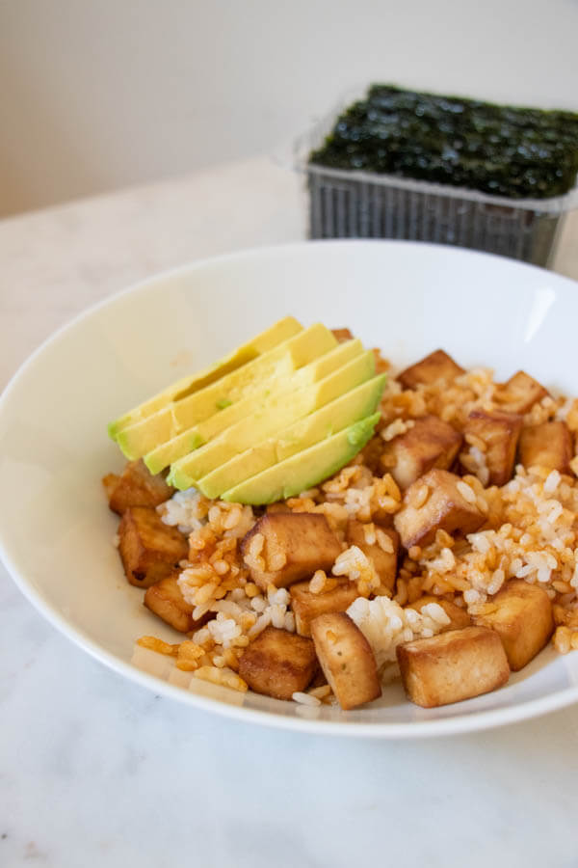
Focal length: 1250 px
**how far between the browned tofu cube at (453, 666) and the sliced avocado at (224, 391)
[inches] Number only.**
4.8

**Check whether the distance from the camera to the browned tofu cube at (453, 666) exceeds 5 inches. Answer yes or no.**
yes

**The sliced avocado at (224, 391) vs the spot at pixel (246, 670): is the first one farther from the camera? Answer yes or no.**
yes

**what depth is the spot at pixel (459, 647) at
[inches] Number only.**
12.5

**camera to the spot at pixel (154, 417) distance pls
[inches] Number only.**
14.9

